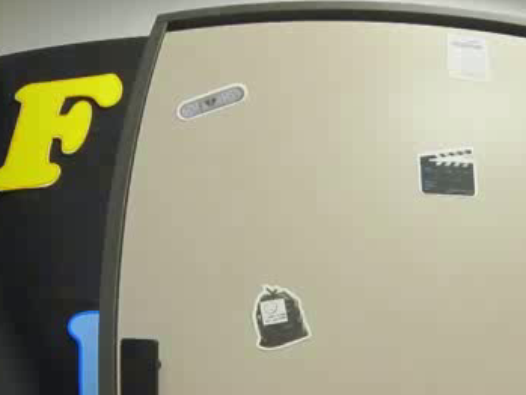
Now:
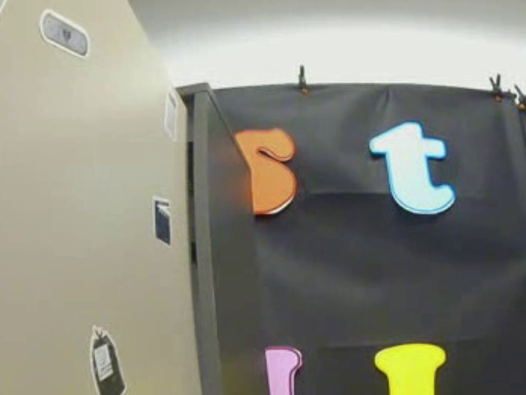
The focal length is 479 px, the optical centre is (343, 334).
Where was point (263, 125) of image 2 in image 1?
hidden
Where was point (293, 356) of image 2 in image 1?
hidden
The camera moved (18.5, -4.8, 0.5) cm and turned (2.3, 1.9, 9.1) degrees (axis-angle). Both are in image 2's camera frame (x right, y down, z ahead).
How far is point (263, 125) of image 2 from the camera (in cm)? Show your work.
Match in image 1: hidden, so can't triangulate
Depth ≈ 108.3 cm
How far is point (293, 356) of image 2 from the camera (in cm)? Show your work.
Match in image 1: hidden, so can't triangulate
Depth ≈ 105.3 cm
